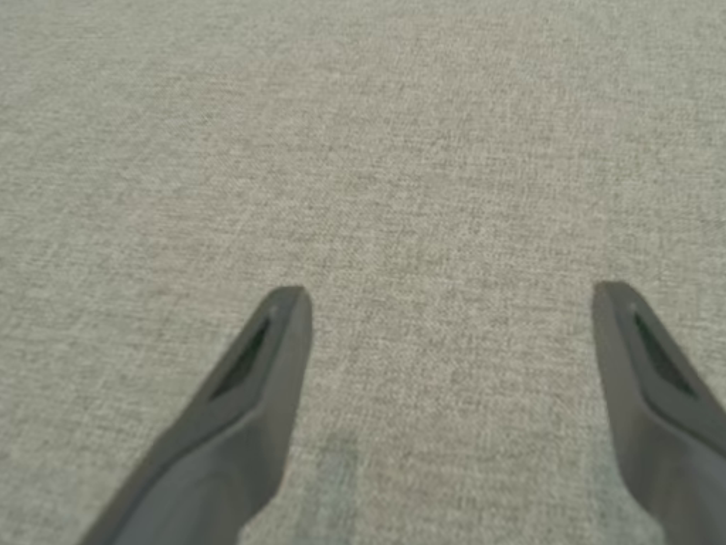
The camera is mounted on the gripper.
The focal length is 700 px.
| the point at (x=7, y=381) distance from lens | 15 cm |
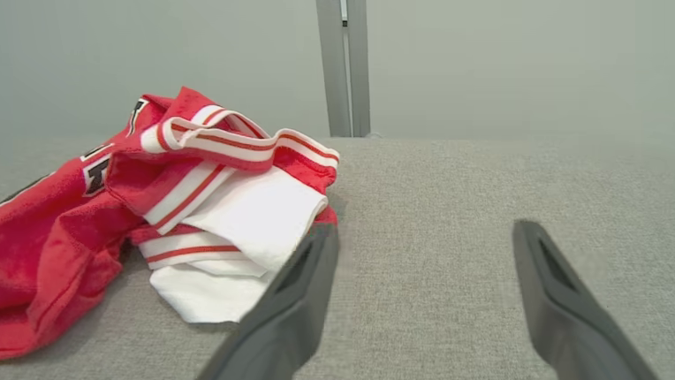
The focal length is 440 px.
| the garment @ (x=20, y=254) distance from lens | 26 cm |
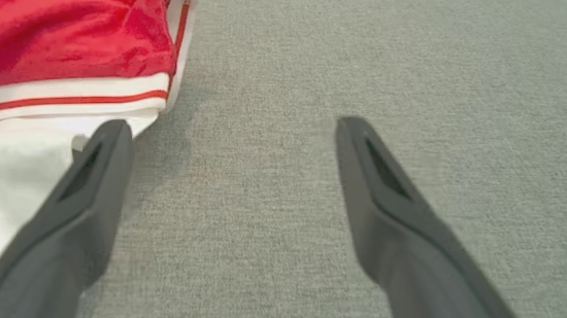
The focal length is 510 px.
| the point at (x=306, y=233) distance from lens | 23 cm |
